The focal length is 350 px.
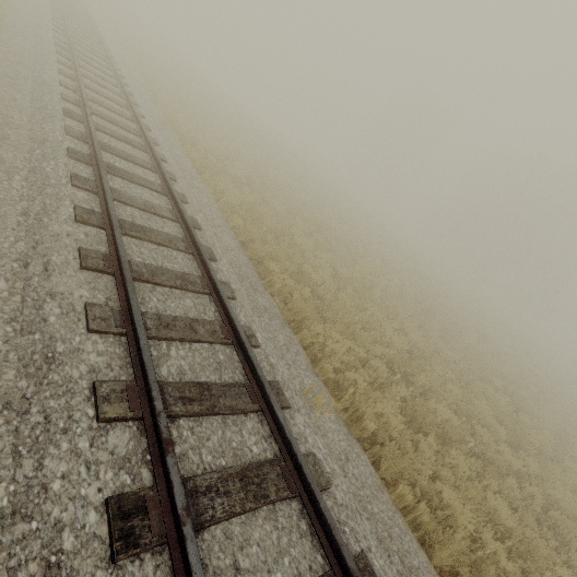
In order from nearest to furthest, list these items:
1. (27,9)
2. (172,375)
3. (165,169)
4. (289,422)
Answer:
1. (172,375)
2. (289,422)
3. (165,169)
4. (27,9)

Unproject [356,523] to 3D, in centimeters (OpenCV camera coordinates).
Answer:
(78, 270, 409)

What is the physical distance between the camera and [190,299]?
5.35m

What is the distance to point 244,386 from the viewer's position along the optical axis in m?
4.55

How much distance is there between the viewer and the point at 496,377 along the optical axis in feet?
50.7

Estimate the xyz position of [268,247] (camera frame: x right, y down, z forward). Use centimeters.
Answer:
(-60, -120, 1012)

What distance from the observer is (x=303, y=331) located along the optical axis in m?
7.29

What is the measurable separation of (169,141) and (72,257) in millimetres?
8724

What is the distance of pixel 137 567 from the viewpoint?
2529mm

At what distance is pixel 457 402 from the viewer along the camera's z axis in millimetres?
10339

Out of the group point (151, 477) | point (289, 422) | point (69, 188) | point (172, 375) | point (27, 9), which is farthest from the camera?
point (27, 9)

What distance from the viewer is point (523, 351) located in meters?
26.6

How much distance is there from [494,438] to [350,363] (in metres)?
5.00

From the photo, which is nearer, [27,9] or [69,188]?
[69,188]

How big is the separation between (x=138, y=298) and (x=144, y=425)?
190 cm

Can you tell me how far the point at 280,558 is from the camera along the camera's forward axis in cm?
323

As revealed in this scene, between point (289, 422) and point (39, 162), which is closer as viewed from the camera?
point (289, 422)

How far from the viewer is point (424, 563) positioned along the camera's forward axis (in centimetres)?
453

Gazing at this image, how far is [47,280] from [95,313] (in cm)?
71

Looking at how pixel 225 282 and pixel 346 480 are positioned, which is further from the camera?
pixel 225 282

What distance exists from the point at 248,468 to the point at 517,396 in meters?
14.3
